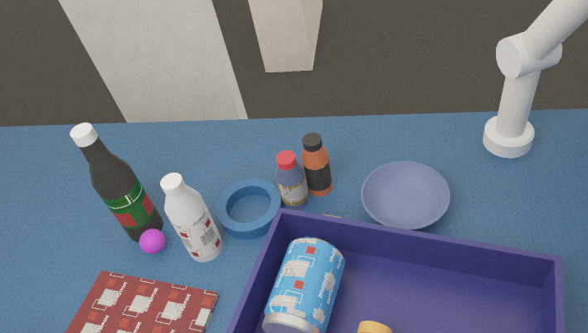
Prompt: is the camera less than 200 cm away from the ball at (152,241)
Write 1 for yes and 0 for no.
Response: 1

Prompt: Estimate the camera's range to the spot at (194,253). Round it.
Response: about 74 cm

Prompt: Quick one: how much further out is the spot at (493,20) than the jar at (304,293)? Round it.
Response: about 172 cm

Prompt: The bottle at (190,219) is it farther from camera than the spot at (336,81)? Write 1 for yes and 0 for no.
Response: 0

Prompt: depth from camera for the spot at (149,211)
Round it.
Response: about 78 cm

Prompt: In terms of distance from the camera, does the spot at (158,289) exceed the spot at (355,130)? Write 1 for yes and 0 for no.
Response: 0

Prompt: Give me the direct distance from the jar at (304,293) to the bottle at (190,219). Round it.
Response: about 20 cm

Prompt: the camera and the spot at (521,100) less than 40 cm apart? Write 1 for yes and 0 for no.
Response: 0

